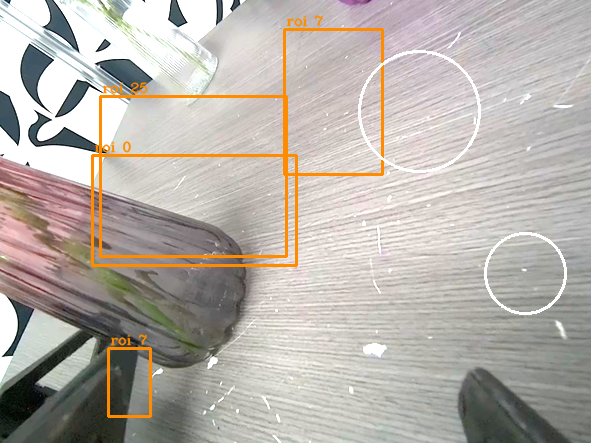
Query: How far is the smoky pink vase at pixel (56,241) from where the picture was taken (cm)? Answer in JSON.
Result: {"result_cm": 20.3}
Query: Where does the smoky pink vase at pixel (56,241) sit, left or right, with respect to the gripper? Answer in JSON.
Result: {"result": "left"}
